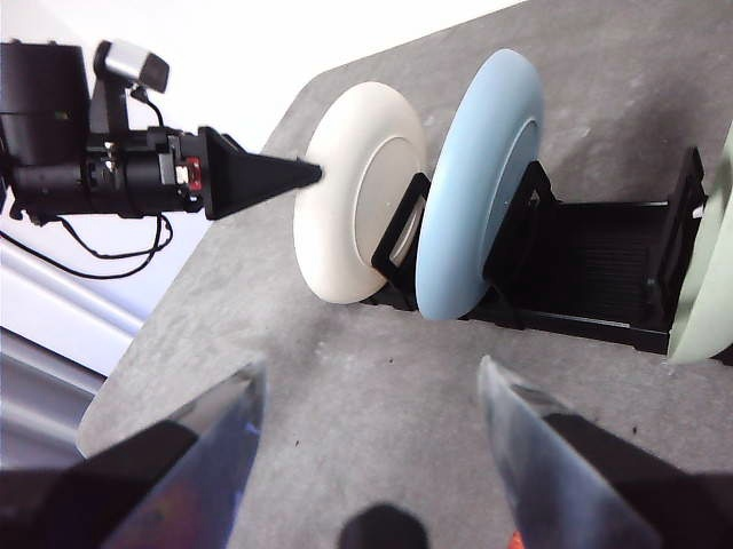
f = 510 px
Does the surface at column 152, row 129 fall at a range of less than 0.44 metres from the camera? yes
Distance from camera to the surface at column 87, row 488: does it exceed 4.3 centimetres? yes
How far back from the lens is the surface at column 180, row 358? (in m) 0.721 metres
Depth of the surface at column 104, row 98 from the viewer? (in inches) 13.6 inches
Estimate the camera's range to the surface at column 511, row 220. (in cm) 38.5 centimetres
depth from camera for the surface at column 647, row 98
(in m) 0.462 metres
